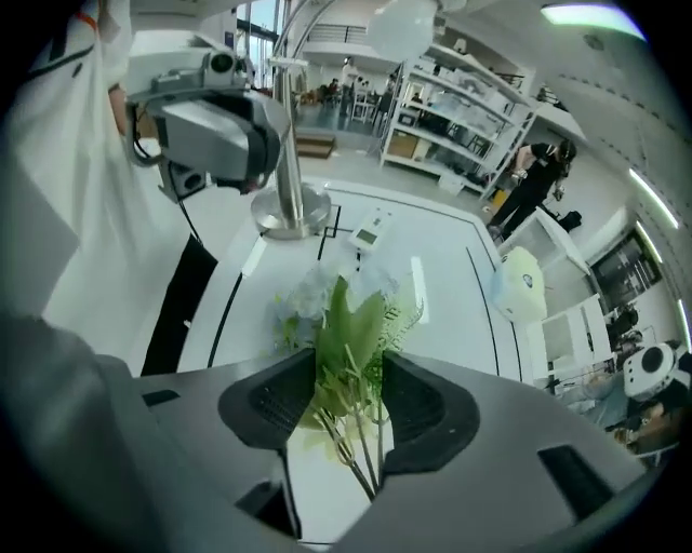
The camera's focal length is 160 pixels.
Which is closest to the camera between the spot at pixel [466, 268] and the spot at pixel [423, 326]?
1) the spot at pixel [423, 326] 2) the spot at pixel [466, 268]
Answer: 1)
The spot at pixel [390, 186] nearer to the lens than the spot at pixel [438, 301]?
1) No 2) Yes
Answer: 1)
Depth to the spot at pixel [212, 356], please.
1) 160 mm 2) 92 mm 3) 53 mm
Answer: 1)
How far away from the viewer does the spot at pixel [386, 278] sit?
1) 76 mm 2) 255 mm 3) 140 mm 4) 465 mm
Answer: 2)
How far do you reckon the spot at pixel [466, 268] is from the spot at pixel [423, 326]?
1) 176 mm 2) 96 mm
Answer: 1)
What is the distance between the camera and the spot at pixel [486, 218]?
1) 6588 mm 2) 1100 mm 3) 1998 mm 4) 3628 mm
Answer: 3)
